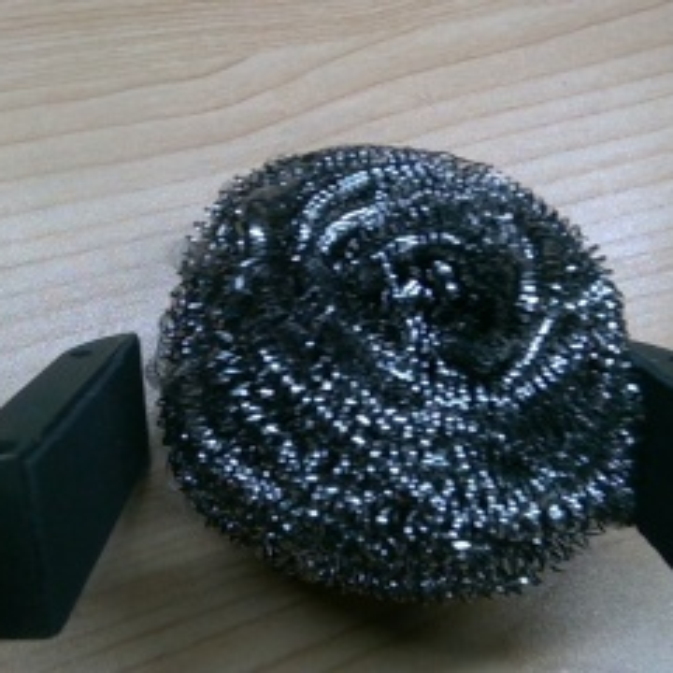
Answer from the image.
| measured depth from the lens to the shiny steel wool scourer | 68 millimeters. |
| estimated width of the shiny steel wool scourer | 60 millimeters. |
